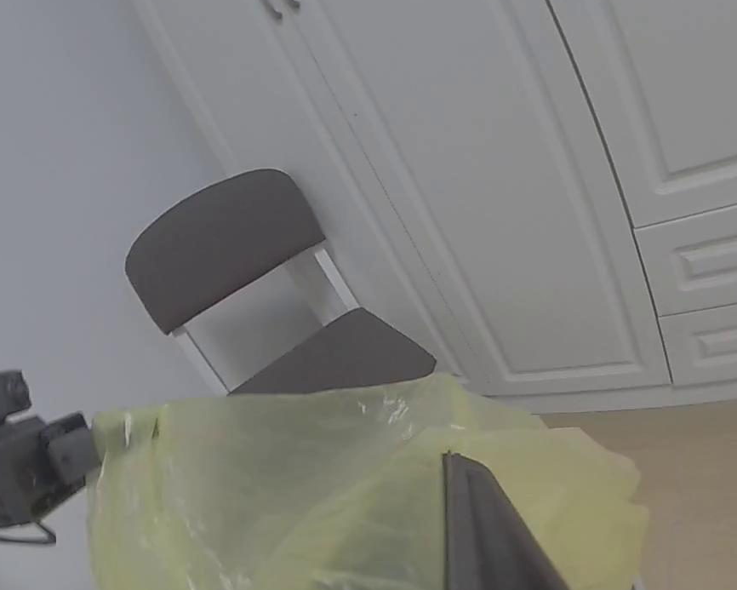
(1) Which is closer to the camera if you compare pixel (652, 6) and pixel (618, 198)?
Solution: pixel (652, 6)
(2) Distance of pixel (617, 275) relative to pixel (330, 213)?
Solution: about 57.1 cm
(3) Report the depth value at pixel (174, 116).
Solution: about 110.7 cm
(4) Please determine whether pixel (330, 213) is closer to the camera than pixel (617, 275).
Solution: no
(5) distance camera pixel (731, 185)
Solution: about 48.5 cm
(6) I'd like the distance from the camera to pixel (716, 585).
Solution: about 48.8 cm
(7) What is the direct line distance between pixel (618, 198) and pixel (731, 185)?
Solution: about 17.2 cm
